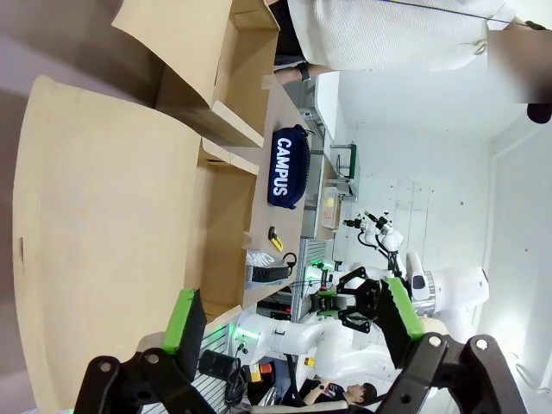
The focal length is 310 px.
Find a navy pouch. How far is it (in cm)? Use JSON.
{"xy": [290, 157], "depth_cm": 81.4}
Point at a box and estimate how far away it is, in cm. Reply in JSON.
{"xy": [216, 45], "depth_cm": 32.4}
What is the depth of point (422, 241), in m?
3.15
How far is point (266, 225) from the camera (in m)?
0.82
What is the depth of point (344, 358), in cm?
90.2
